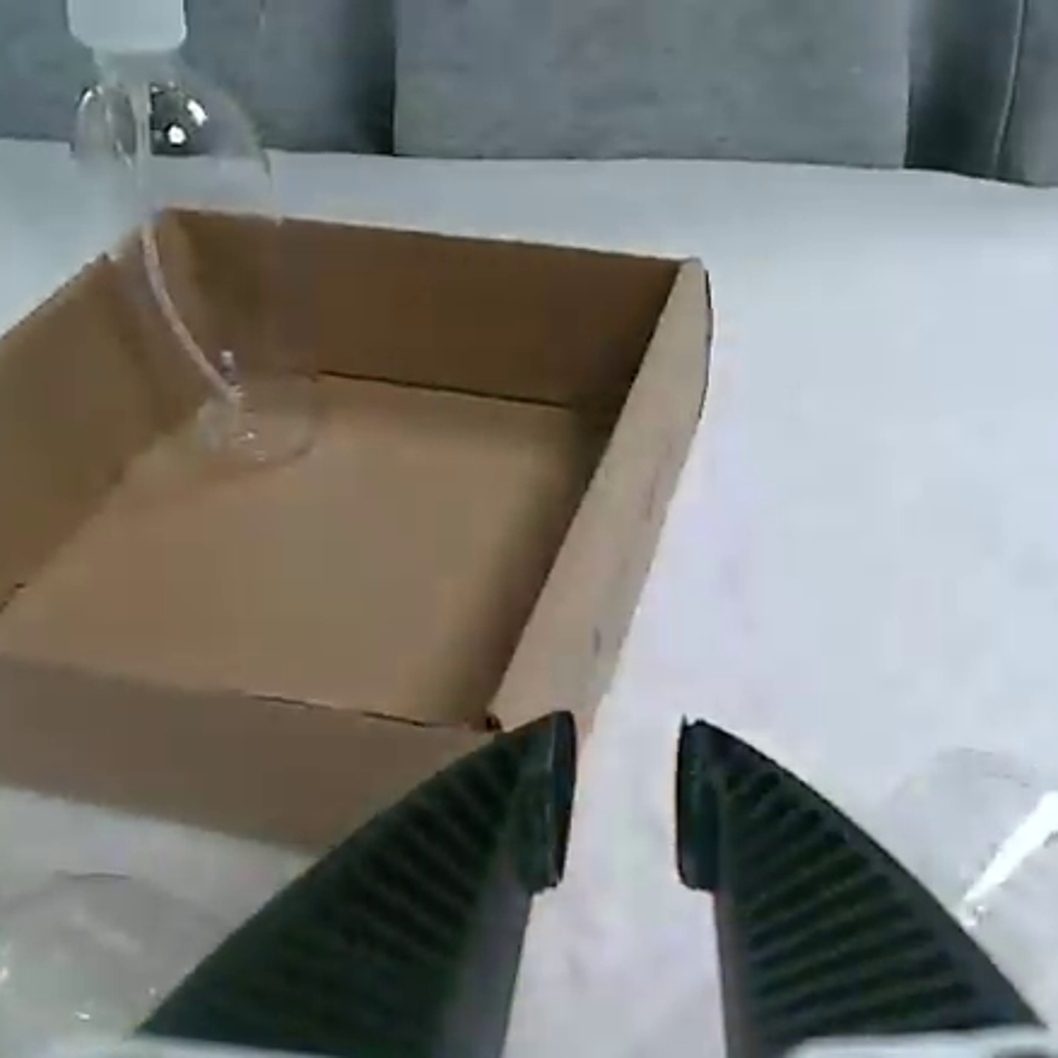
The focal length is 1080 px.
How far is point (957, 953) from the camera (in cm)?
9.3
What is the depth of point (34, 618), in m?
0.268
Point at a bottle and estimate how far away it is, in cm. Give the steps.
Location: (165, 143)
Endpoints: (126, 249), (272, 192)
Size in the image = √((272 − 126)² + (249 − 192)²) = 157 px
Actual size ≈ 3.9 cm
Depth = focal length × actual size / size in the image = 1080 × 3.9 / 157 = 26.8 cm
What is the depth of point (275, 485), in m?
0.301
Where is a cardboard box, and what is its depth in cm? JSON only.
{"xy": [116, 620], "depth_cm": 26.7}
